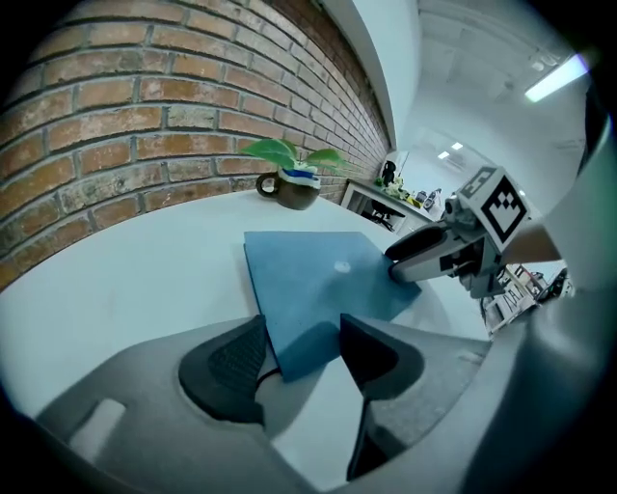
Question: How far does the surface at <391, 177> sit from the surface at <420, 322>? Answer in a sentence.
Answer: The direct distance between the surface at <420, 322> and the surface at <391, 177> works out to 2.513 metres.

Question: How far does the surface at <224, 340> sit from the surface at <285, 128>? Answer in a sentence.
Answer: The direct distance between the surface at <285, 128> and the surface at <224, 340> works out to 0.583 metres.

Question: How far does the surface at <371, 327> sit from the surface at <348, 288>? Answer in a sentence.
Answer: The direct distance between the surface at <348, 288> and the surface at <371, 327> works out to 0.061 metres.

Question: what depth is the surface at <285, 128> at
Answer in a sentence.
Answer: The camera is separated from the surface at <285, 128> by 0.429 metres.

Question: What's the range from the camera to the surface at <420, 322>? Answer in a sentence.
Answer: The distance from the camera to the surface at <420, 322> is 0.139 metres.

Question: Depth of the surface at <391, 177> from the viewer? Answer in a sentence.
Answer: The distance between the lens and the surface at <391, 177> is 1.988 metres.

